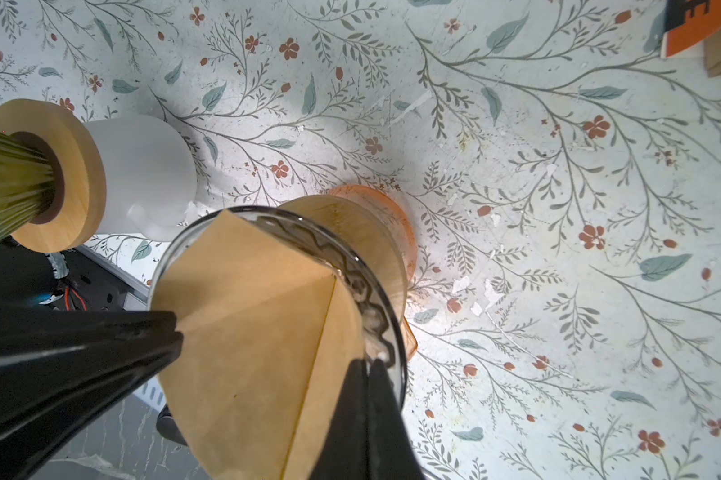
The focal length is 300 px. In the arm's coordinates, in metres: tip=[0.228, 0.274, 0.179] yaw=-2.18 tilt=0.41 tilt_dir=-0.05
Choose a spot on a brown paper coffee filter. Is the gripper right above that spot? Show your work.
Brown paper coffee filter: pixel (250, 433)
Going straight down, the gripper lands at: (376, 345)
Gap right in the image ≈ -0.052 m
Gap up in the image ≈ -0.041 m
Image right, in the arm's axes = (cos(yaw), sin(yaw)) = (cos(-2.18), sin(-2.18)) = (-0.572, -0.820)
Image up, in the arm's axes = (-sin(yaw), cos(yaw)) = (0.820, -0.572)
Move = gap right × image right + gap up × image up = -0.052 × (-0.572, -0.820) + (-0.041) × (0.820, -0.572) = (-0.004, 0.066) m
Goal = tip + move = (0.228, 0.274) + (-0.004, 0.066) = (0.224, 0.340) m
Distance to move = √((-0.004)² + 0.066²) = 0.066 m
Lined up (within 0.02 m)? 0.066 ≥ 0.02, so no
